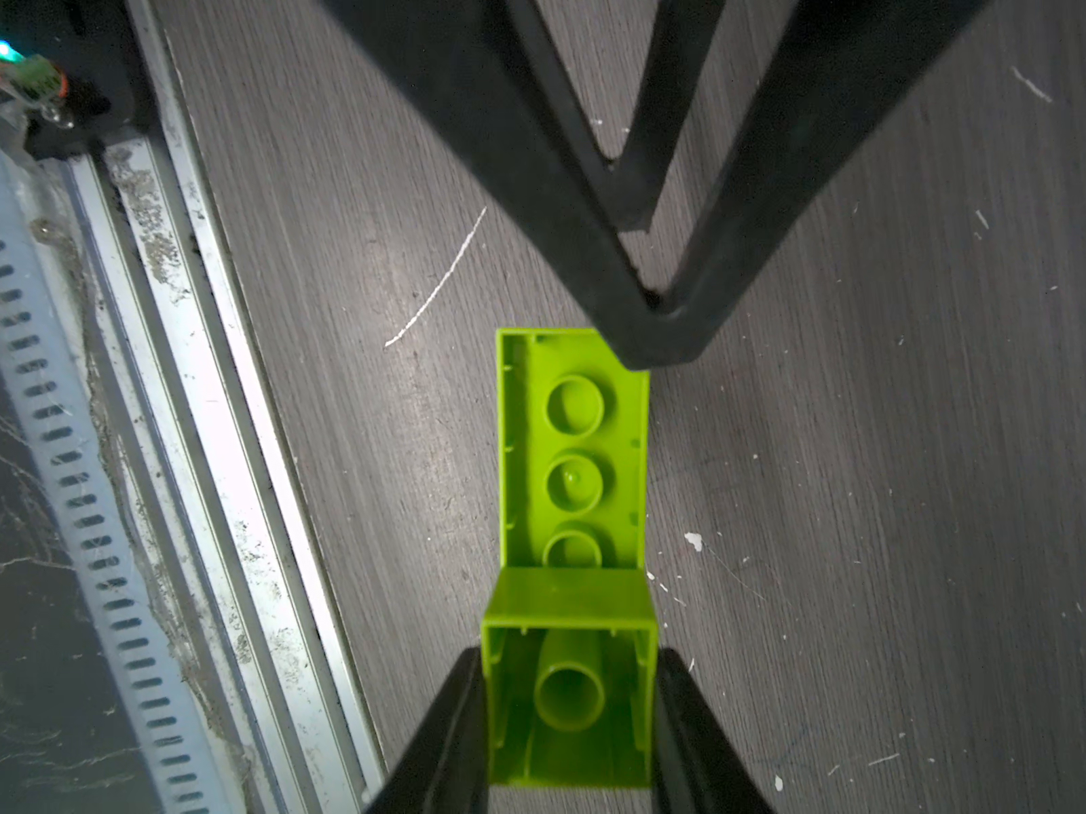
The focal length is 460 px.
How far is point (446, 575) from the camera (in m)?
0.24
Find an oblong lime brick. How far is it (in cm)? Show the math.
Position in the image: (570, 450)
Endpoints: (500, 556), (644, 561)
Span in pixels = sqrt((644 - 500)^2 + (561 - 556)^2) = 144 px
Physical span ≈ 3.2 cm
Distance from the camera = focal length * physical span / span in pixels = 460 * 3.2 / 144 = 10.2 cm
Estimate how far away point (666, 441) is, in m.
0.22
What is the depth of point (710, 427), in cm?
22.2
